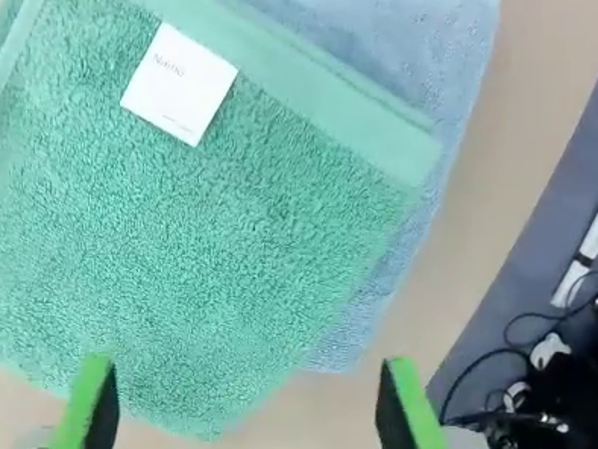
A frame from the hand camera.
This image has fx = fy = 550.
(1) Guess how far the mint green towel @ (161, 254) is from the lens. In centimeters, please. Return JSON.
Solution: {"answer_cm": 19.7}
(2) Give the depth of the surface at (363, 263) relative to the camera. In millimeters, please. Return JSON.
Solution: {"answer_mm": 206}
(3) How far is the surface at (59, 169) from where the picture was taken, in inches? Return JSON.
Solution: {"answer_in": 7.1}
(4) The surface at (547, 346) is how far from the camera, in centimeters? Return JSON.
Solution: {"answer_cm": 140.1}
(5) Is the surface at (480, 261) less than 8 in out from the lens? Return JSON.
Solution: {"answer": false}
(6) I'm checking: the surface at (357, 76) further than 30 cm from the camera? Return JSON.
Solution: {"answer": false}
